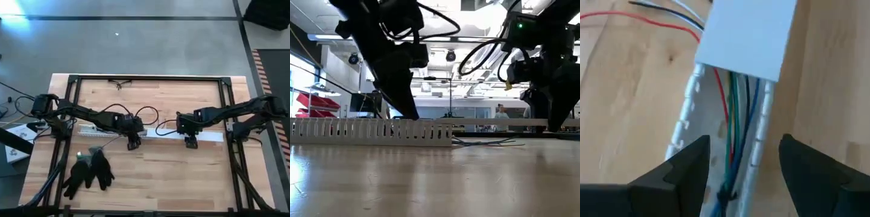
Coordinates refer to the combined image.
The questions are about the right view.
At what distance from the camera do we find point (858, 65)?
167mm

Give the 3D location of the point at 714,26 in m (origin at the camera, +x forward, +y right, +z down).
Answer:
(0.118, -0.006, -0.049)

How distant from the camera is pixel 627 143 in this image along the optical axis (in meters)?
0.15

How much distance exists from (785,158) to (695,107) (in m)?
0.09

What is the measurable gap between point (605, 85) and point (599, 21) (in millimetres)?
60

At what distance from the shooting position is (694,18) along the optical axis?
0.568 ft

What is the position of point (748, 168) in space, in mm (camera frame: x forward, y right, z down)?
(148, 18, 46)

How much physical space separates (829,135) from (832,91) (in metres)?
0.04

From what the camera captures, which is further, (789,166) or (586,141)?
(586,141)

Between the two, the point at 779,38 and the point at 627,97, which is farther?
the point at 627,97

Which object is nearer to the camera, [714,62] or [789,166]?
[789,166]

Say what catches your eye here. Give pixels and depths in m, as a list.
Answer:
- flat white cover [746,33]: 0.117 m

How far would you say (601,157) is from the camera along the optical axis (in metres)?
0.15

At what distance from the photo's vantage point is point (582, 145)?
5.91 inches

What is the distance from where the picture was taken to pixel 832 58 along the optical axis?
0.17 metres

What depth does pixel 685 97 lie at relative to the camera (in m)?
0.15

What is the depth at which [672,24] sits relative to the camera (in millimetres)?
172
